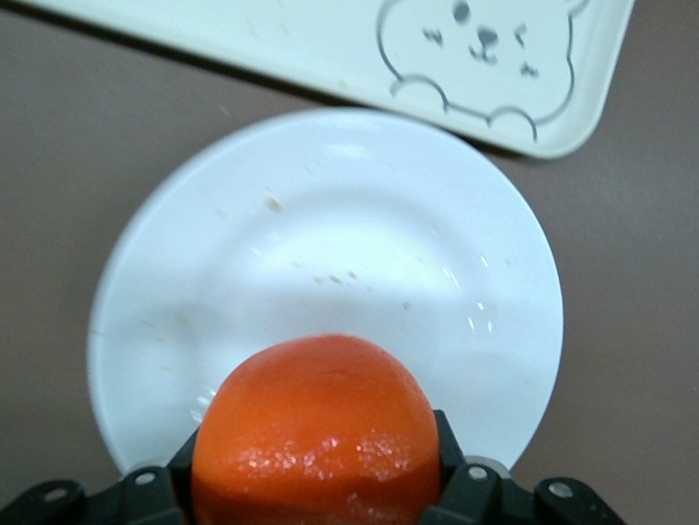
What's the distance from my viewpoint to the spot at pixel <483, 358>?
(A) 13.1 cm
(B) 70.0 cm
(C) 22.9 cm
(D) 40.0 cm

C

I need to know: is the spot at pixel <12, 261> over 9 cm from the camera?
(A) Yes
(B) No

A

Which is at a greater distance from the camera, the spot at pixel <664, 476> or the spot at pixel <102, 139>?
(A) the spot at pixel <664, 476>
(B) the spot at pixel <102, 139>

A

